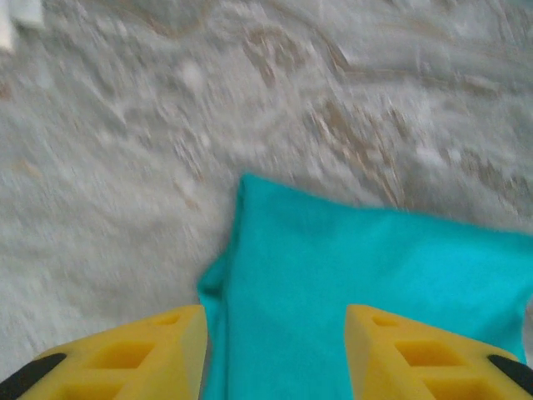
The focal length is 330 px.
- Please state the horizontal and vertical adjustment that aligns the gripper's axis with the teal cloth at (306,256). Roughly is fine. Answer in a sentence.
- Move the gripper 20 millimeters right and 52 millimeters down.
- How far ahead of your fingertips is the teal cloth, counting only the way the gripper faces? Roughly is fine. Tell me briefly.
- Roughly 107 millimeters ahead of the tips.
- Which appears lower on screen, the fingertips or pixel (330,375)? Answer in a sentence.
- Pixel (330,375) is lower in the image.
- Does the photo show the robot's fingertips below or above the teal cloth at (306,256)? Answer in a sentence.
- The robot's fingertips appear below the teal cloth at (306,256) in the photo.
